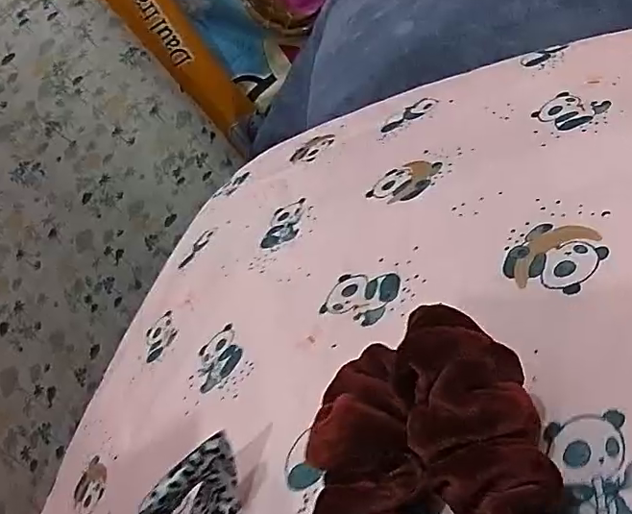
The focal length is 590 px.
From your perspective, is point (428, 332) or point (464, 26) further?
point (464, 26)

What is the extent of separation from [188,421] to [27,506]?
248mm

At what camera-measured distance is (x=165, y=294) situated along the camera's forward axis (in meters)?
0.356

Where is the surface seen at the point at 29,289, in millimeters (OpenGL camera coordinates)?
(-262, -14, -496)

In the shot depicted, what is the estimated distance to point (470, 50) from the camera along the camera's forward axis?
394 millimetres

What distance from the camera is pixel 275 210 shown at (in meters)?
0.331

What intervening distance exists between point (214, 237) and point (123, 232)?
0.275 meters

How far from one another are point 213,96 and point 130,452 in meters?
0.580

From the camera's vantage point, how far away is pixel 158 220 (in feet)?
2.065

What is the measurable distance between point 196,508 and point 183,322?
14.4 centimetres

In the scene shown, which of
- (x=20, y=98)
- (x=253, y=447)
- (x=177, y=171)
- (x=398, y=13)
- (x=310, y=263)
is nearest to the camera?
(x=253, y=447)

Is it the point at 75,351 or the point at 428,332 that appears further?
the point at 75,351

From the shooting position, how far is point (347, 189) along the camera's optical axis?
293 millimetres

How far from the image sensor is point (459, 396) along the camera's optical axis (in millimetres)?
124

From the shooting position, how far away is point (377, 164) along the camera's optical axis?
29.3cm

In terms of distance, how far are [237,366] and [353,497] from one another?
125mm

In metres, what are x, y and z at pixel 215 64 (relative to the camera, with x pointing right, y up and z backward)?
(-0.145, 0.258, -0.770)

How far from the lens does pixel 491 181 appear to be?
225 millimetres

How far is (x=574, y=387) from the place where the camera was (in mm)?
136

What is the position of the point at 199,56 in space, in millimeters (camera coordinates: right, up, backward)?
(-163, 262, -741)

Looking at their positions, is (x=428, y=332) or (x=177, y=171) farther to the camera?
(x=177, y=171)

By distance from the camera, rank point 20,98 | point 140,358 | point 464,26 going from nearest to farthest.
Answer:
point 140,358
point 464,26
point 20,98

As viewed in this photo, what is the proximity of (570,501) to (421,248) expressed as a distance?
12.2cm
